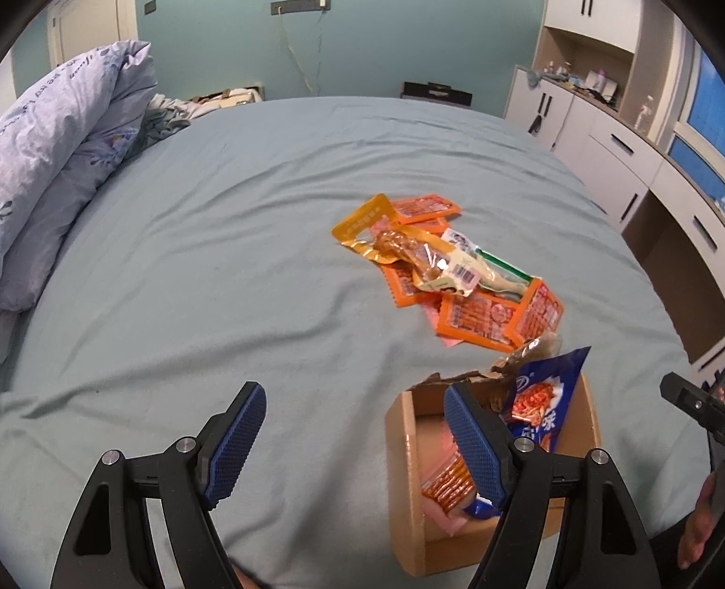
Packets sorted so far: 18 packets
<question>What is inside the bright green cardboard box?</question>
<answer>The box is brown; it holds snack packets.</answer>
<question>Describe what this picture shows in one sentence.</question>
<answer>A gripper reaches over a bed with a grey-blue sheet, where colourful food packets lie in a pile and in an open cardboard box.</answer>
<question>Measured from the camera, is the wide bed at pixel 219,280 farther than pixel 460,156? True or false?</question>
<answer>false</answer>
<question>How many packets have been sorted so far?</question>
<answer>So far, 18 packets have been sorted.</answer>
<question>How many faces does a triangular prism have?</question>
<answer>A triangular prism has five faces.</answer>
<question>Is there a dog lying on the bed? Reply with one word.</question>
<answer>No</answer>
